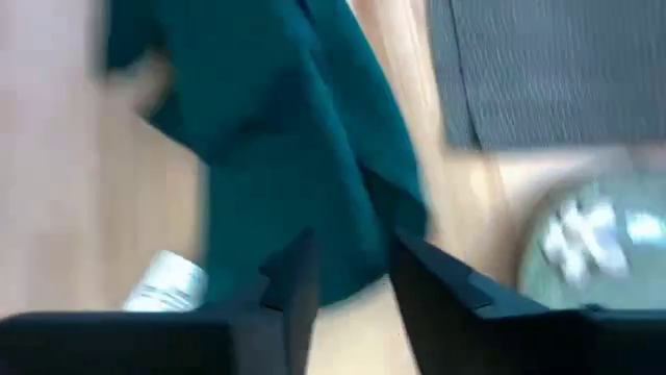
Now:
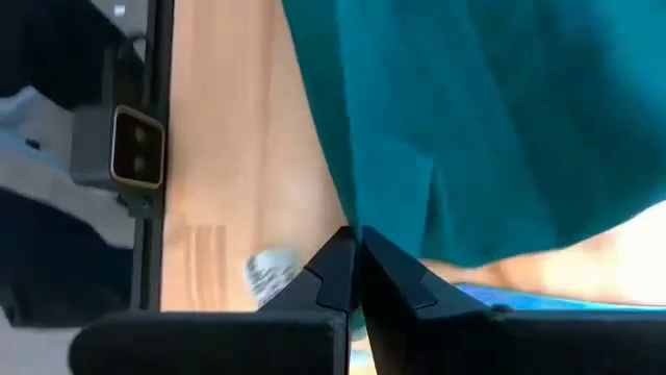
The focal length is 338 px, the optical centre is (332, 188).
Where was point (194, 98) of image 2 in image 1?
out of view
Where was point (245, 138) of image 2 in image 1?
out of view
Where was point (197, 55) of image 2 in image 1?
out of view
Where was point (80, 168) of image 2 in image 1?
out of view
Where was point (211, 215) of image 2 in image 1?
out of view
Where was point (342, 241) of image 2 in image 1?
on the gripper
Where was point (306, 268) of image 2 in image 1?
on the gripper
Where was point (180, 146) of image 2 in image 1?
out of view
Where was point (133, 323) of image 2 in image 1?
on the gripper
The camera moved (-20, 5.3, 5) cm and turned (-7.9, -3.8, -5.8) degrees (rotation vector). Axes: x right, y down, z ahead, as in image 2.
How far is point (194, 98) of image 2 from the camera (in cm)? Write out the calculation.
Same point in image 1: out of view, so can't triangulate
Depth by eye ≈ 23.9 cm
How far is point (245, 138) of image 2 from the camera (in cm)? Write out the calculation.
Same point in image 1: out of view, so can't triangulate
Depth by eye ≈ 23.4 cm
